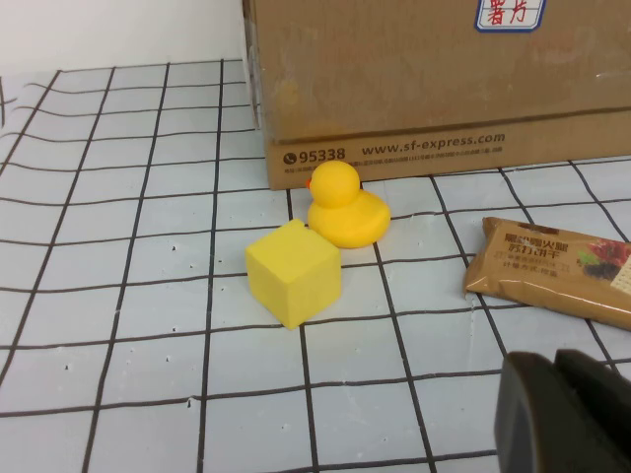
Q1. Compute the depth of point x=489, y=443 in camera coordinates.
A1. 0.257 meters.

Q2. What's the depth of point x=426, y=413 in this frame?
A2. 0.269 meters.

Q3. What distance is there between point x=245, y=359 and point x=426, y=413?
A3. 0.091 meters.

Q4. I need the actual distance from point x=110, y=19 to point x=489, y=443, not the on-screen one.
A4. 0.461 meters.

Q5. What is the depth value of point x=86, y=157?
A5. 0.439 meters.

